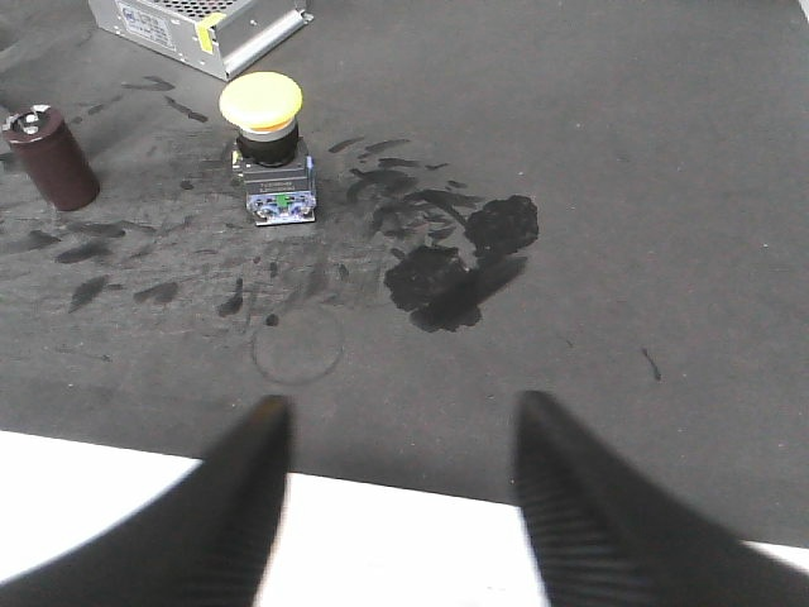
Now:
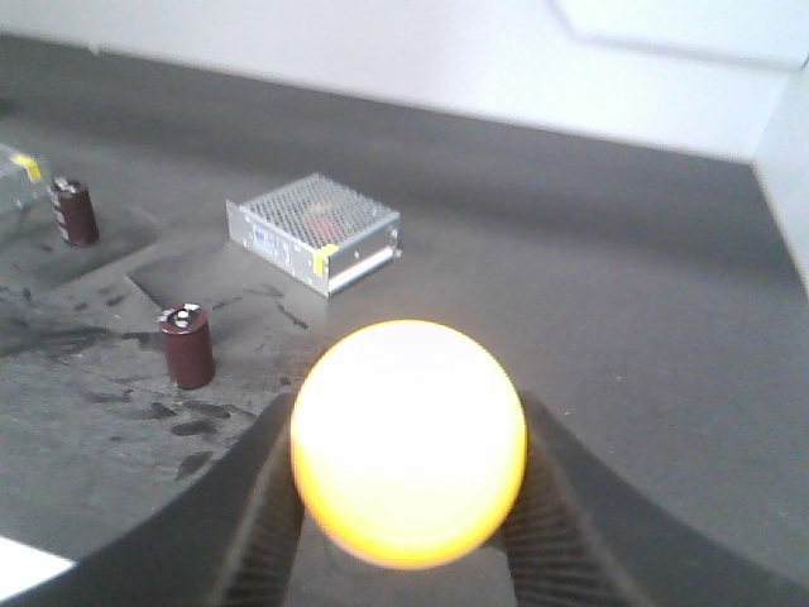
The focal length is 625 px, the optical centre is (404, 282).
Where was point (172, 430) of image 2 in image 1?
[58, 259]
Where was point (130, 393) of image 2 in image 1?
[2, 225]
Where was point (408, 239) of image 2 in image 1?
[324, 1]
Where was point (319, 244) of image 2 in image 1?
[201, 14]
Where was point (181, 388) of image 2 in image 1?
[62, 211]
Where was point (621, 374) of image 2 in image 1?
[581, 121]
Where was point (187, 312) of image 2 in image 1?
[36, 116]
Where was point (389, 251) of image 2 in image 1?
[297, 15]
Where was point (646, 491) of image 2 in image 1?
[611, 243]
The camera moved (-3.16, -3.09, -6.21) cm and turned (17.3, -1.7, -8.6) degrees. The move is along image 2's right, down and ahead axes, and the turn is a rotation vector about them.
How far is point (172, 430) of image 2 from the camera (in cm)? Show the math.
Same point in image 1: (58, 259)
Lens distortion: small
Without the rotation = (58, 259) rotated by (-17.3, 1.7, 8.6) degrees = (68, 398)
Disparity in x = 68 - 172 = -104 px
Pixels from centre = 68 - 404 = -336 px
Depth = (focal length * move right - pixels from centre * move ahead) / disparity = (625 * (-3.16) - (-336) * (-6.21)) / (-104) = (-1975 - 2086.56) / (-104) = -4061.56 / (-104) = 39.1 cm
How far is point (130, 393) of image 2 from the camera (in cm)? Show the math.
Same point in image 1: (2, 225)
Lens distortion: small
Without the rotation = (2, 225) rotated by (-17.3, 1.7, 8.6) degrees = (25, 356)
Disparity in x = 25 - 130 = -105 px
Pixels from centre = 25 - 404 = -379 px
Depth = (focal length * move right - pixels from centre * move ahead) / disparity = (625 * (-3.16) - (-379) * (-6.21)) / (-105) = (-1975 - 2353.59) / (-105) = -4328.59 / (-105) = 41.2 cm
